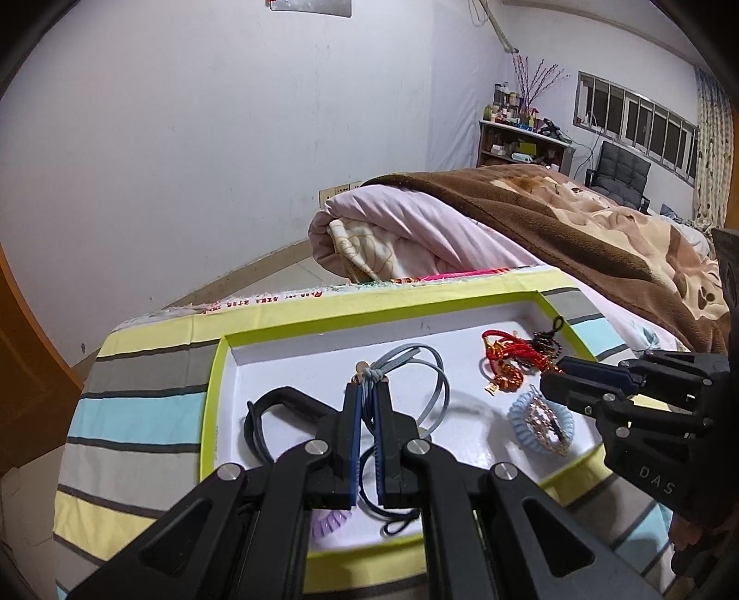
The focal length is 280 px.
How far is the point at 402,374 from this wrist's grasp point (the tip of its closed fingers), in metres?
0.08

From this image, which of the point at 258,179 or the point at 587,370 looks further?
the point at 258,179

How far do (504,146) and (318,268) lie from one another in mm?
1874

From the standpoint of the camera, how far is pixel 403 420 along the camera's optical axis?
0.09 meters

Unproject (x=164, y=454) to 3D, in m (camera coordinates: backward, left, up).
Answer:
(-0.147, 0.144, -0.098)

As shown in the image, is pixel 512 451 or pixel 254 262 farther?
pixel 254 262

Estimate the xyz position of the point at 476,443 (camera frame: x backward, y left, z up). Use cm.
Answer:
(-16.3, -7.3, -8.3)

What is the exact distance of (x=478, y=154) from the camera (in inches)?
74.58

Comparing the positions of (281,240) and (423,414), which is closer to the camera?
(423,414)

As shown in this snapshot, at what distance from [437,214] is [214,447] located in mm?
455

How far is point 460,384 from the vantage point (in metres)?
0.20

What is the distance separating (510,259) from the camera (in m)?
0.39

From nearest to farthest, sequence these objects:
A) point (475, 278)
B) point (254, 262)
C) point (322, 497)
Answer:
point (322, 497)
point (475, 278)
point (254, 262)

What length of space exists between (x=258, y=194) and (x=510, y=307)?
1.06 metres

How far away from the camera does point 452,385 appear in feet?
0.65

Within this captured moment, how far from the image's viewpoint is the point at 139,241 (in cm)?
74.9

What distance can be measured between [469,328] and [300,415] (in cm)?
15.9

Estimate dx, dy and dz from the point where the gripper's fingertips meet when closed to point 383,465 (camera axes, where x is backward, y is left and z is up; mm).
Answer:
(61, -5, -6)

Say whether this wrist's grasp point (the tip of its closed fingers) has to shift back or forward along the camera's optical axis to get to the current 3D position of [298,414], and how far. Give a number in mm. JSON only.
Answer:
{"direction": "forward", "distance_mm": 48}

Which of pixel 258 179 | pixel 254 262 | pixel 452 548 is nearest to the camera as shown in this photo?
pixel 452 548

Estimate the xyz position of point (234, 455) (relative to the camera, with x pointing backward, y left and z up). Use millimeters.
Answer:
(-154, 85, -89)

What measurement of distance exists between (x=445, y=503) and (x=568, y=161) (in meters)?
2.46

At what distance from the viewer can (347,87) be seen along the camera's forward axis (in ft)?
3.14

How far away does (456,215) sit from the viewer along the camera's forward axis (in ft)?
1.46

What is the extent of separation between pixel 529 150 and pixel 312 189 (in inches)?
70.58

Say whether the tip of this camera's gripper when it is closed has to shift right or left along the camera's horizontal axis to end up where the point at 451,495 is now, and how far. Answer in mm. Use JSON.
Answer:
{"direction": "right", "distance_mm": 21}

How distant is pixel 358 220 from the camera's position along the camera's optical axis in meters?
0.52
